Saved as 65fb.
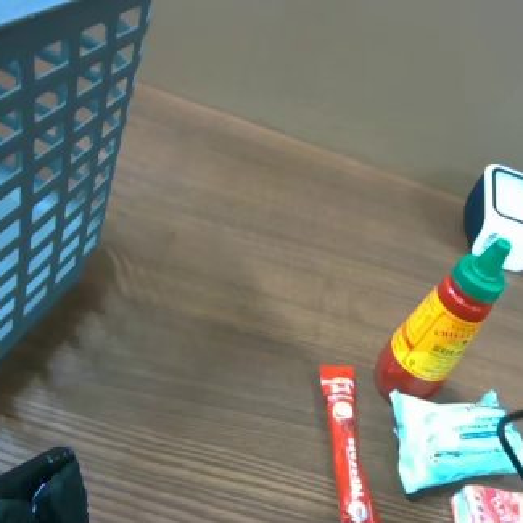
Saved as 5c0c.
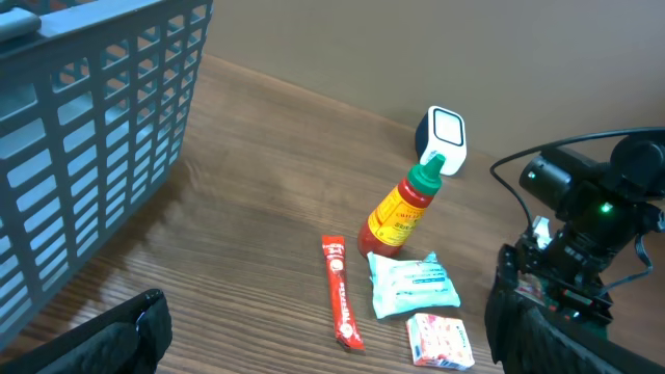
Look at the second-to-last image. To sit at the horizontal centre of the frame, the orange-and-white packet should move left.
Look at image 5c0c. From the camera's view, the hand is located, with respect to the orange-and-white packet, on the left.
